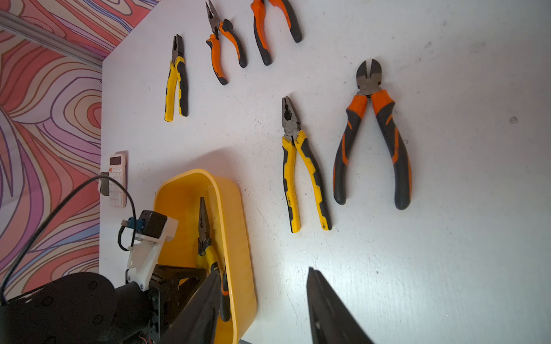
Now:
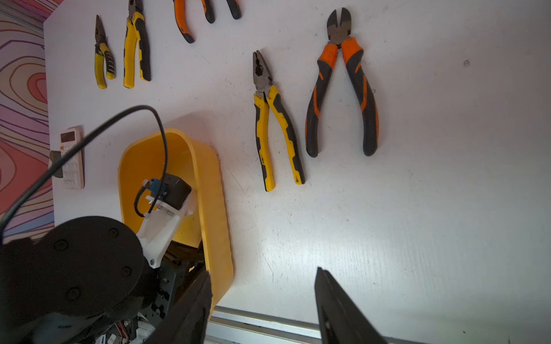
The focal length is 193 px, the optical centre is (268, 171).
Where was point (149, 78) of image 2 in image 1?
[186, 114]
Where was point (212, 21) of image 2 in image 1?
[244, 65]
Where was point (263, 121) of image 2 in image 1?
[291, 163]
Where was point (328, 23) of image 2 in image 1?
[358, 74]
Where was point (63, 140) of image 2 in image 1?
[111, 163]
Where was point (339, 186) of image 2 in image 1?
[368, 235]
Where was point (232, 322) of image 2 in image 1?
out of view
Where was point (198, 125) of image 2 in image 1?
[228, 160]
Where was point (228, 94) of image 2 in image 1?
[258, 134]
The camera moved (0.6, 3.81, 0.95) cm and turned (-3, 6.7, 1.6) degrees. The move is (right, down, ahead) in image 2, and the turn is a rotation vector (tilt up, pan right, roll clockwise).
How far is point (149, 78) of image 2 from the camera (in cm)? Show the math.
Same point in image 1: (186, 114)
Lens distortion: small, but non-square pixels can throw off triangulation
Depth ≈ 37.1 cm
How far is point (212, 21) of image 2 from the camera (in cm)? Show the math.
Same point in image 1: (244, 65)
Lens distortion: small, but non-square pixels can throw off triangulation
Depth ≈ 30.6 cm
